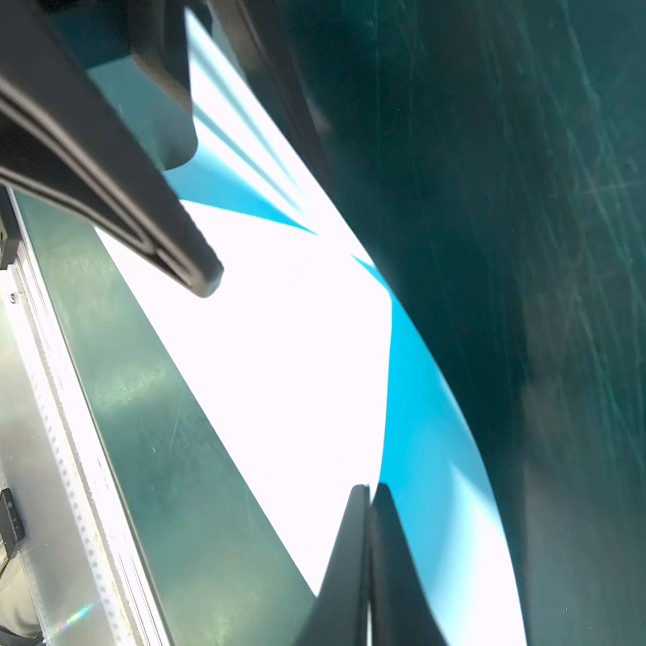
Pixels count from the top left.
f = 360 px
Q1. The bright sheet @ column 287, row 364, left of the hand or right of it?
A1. Left, as far as I can tell.

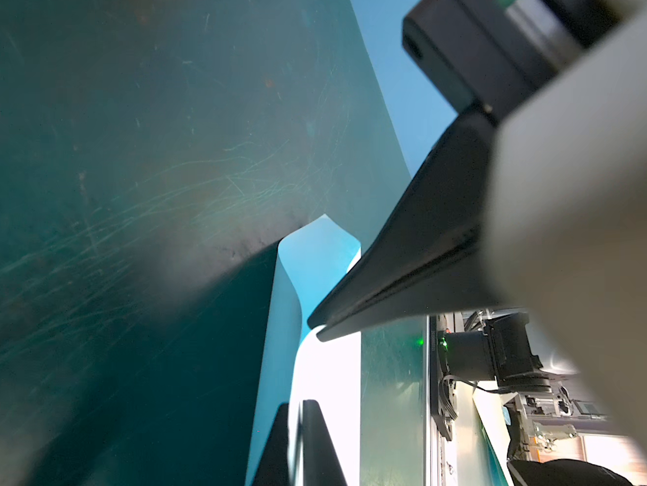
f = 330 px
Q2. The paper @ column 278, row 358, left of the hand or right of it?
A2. Left, as far as I can tell.

